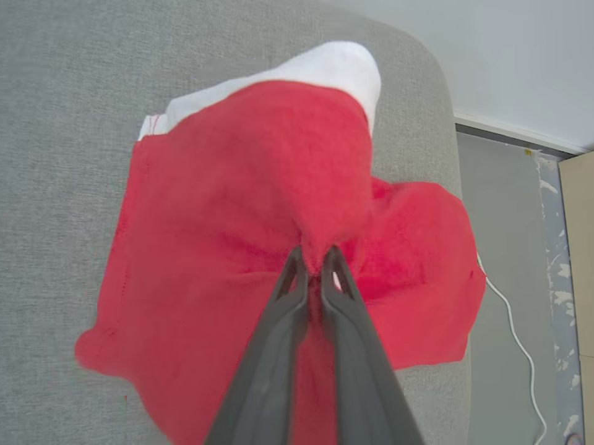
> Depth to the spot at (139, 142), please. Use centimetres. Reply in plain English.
That's 22.3 cm.
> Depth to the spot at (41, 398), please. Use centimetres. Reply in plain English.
That's 18.5 cm.
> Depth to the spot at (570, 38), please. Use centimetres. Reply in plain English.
That's 45.7 cm.
